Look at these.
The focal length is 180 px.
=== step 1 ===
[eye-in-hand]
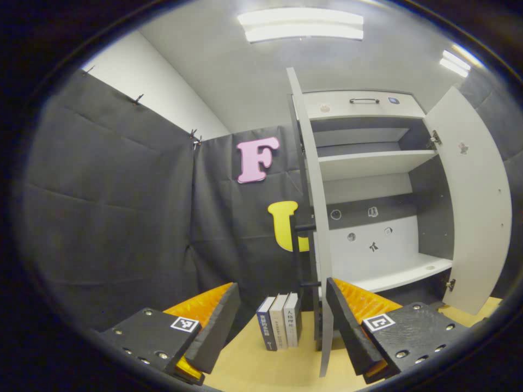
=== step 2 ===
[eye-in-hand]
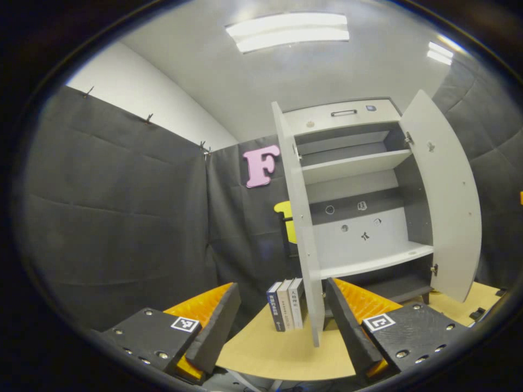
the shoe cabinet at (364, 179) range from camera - 80 centimeters
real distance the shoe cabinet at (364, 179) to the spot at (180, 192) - 113 centimeters
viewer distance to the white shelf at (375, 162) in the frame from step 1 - 47 centimeters
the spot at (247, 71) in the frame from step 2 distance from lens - 153 centimeters
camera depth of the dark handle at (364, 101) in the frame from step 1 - 45 centimeters
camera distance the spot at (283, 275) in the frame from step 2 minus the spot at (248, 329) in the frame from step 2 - 47 centimeters
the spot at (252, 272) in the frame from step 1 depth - 96 centimeters
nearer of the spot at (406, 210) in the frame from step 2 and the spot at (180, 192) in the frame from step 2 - The spot at (406, 210) in the frame from step 2
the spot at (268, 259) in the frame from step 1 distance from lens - 95 centimeters
